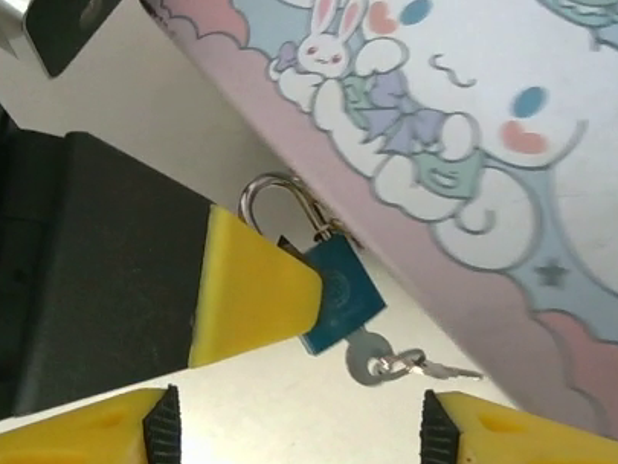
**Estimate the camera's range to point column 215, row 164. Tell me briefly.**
It's about 0.24 metres away.

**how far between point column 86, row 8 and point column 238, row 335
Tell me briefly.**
roughly 0.10 metres

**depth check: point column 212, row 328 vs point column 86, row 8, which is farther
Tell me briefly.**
Point column 86, row 8 is deeper.

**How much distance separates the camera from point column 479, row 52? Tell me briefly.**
0.13 metres.

